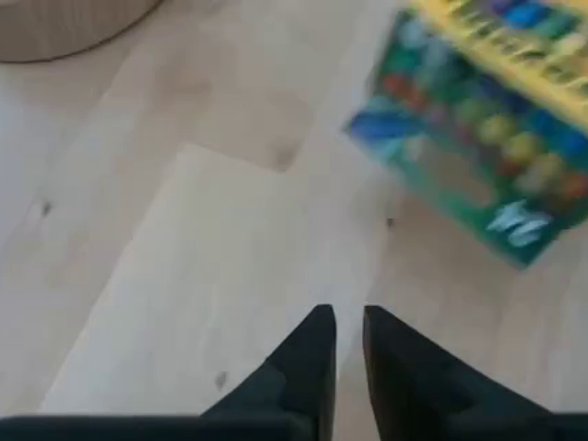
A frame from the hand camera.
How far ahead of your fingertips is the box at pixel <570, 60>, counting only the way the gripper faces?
Approx. 15 millimetres.
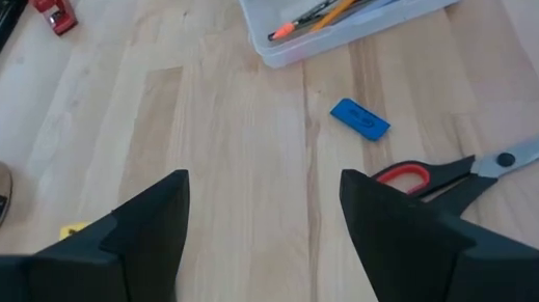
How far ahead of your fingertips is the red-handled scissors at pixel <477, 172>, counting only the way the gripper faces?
Approx. 120 millimetres.
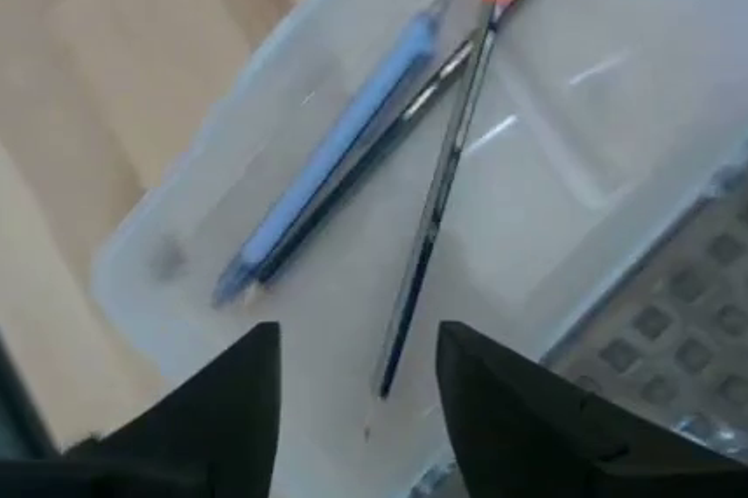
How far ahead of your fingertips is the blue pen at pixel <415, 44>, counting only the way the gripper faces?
Approx. 127 millimetres.
